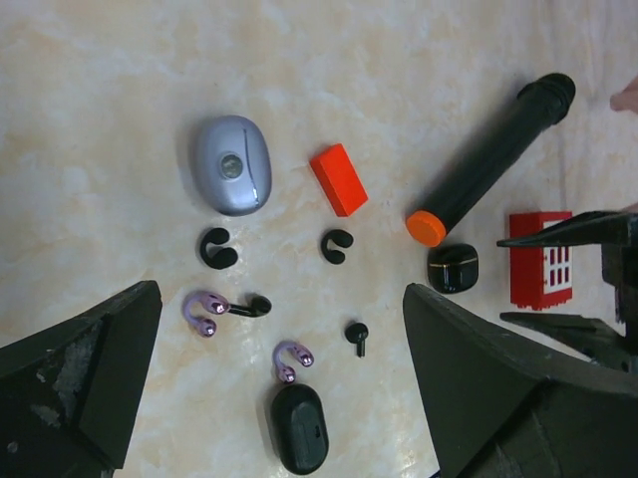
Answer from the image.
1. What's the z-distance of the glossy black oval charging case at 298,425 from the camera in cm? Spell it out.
thirty centimetres
